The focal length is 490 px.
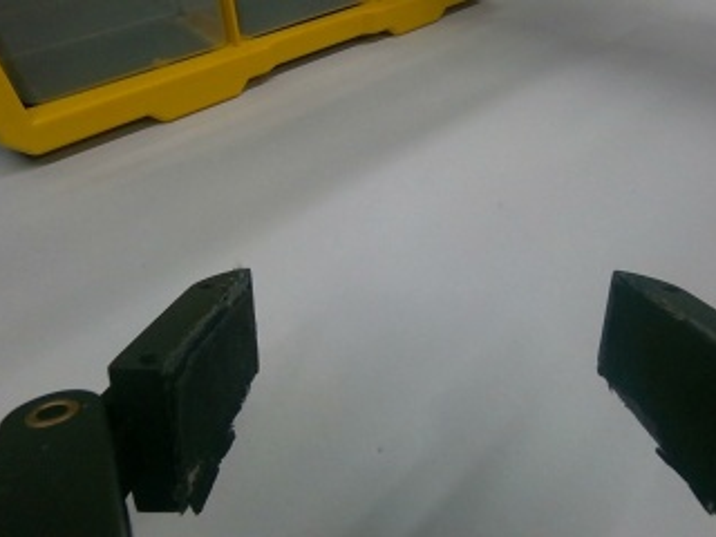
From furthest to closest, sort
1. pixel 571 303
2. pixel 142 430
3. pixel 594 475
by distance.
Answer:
pixel 571 303
pixel 594 475
pixel 142 430

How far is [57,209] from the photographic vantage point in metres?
0.237

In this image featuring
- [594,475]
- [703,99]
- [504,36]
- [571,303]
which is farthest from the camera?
[504,36]

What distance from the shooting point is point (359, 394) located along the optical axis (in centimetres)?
16.8

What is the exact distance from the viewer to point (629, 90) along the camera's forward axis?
315 millimetres

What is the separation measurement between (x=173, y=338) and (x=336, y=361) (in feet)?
0.362

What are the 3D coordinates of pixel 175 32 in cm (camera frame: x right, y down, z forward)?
(-10.3, -13.4, 27.9)

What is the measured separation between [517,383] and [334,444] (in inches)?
2.66

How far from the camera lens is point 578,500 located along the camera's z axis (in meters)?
0.143

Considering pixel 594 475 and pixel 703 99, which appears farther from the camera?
pixel 703 99

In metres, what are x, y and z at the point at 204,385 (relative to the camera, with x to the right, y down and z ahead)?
(-0.023, 0.018, 0.074)

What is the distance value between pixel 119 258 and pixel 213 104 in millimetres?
131

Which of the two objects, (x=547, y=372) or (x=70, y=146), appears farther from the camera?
(x=70, y=146)

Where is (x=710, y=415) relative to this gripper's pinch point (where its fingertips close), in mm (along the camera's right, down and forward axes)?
(35, 15, -43)

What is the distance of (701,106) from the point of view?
0.991ft

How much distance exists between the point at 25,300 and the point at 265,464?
12.3 cm

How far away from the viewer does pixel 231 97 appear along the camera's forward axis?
1.007ft

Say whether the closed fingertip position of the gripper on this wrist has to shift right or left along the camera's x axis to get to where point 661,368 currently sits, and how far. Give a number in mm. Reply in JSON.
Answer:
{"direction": "right", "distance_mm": 34}

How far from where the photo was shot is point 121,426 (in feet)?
0.222

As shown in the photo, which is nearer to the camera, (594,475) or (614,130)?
(594,475)

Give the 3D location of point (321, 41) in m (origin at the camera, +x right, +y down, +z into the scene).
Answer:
(-0.025, -0.156, 0.333)

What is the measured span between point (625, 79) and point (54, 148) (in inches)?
14.20

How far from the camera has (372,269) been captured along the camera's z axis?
208 millimetres

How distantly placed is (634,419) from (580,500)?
37mm

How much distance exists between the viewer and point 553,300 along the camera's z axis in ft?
0.640

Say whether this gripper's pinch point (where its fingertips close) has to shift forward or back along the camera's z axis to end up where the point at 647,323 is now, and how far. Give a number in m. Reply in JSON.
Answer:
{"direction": "back", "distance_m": 0.030}

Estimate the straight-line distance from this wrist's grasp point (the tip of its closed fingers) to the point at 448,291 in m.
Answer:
0.090
